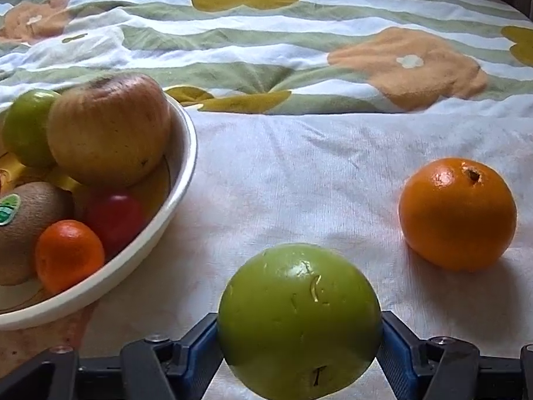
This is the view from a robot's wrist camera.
Prompt: In a depth visualization where nearer surfaces are drawn brighter, which would appear brighter, the green apple at column 299, row 322 or the kiwi?
a) the kiwi
b) the green apple
Response: b

Prompt: If the robot shifts sideways to the camera's left, does it go toward or away from the cream bowl at column 53, row 310?
a) away from
b) toward
Response: b

Prompt: In standard pixel coordinates, does the kiwi have a larger x-coordinate than the large apple at column 108, row 129?
a) yes
b) no
Response: b

Prompt: If a ripple spread out evenly in all directions from the camera, which object would it pass first, the kiwi or the green apple at column 299, row 322?
a) the kiwi
b) the green apple
Response: b

Prompt: Which direction, left or right as seen in the image, should the large apple at column 108, row 129 be nudged to get it closer to the green apple at column 299, row 322?
a) right
b) left
Response: a

